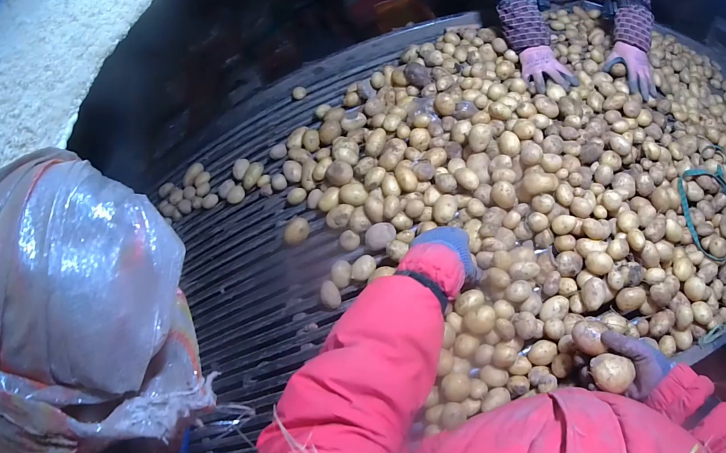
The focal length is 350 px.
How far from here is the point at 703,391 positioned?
22.6 centimetres

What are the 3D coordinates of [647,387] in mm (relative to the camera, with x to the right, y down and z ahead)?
(356, 197, 297)

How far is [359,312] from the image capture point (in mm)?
354

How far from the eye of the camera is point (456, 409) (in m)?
0.445

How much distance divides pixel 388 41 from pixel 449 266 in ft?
2.441

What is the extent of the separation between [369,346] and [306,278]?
0.381 metres

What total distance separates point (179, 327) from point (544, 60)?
0.802 meters

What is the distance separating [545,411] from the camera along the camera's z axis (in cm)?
23.0

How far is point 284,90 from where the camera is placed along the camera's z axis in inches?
37.29

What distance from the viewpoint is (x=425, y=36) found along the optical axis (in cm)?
86.2

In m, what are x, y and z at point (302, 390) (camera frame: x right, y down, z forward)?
(-0.061, 0.144, 0.289)

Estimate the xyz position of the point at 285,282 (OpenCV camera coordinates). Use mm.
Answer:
(-161, 109, 698)

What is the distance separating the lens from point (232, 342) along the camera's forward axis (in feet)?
2.301

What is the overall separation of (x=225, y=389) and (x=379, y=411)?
1.724 ft

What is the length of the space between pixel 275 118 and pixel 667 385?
3.410ft

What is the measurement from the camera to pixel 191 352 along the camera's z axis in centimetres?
19.3

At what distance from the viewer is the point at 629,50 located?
568mm
